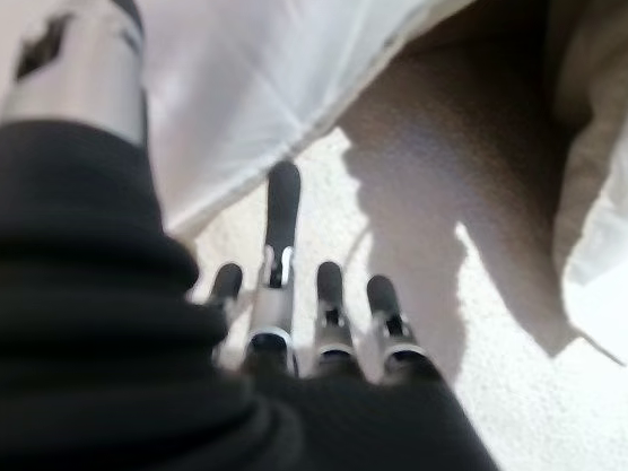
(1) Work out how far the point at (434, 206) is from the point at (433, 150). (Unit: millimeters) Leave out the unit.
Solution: 47
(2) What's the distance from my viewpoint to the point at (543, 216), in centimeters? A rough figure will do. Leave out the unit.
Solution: 33
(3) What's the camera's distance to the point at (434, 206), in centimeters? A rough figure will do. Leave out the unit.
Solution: 30
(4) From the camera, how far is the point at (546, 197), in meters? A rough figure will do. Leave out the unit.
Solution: 0.33
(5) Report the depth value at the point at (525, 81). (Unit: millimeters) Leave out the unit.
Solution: 320
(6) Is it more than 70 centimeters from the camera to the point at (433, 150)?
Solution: no
